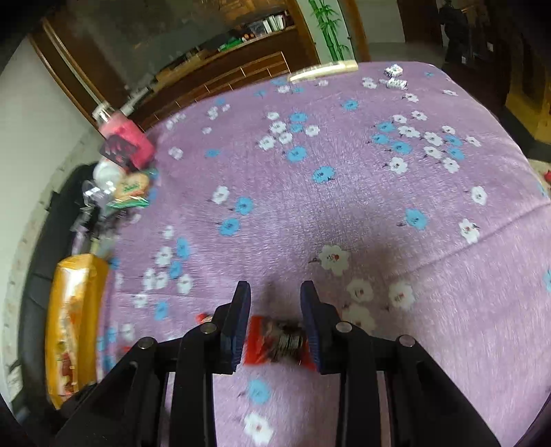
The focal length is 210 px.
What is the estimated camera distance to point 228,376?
0.426ft

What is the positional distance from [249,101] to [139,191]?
0.837ft

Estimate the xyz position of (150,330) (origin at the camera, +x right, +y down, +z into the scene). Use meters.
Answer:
(-0.128, 0.102, 0.174)

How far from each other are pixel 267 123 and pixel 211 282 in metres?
0.23

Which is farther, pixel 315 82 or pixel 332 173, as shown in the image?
pixel 315 82

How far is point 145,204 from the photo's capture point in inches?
11.63

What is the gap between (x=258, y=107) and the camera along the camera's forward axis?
0.31 meters

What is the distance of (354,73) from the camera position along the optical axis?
11.08 inches

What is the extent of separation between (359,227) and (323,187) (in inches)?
2.07

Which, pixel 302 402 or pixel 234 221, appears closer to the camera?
pixel 302 402

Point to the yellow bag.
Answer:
[76, 327]

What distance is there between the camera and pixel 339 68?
291 millimetres

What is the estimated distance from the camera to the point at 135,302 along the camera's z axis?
0.20 metres

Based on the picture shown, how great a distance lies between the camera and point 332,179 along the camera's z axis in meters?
0.19

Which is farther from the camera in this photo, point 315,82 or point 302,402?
point 315,82

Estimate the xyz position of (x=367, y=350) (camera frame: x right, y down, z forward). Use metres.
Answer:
(0.033, 0.042, 0.061)

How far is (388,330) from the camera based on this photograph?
110 millimetres
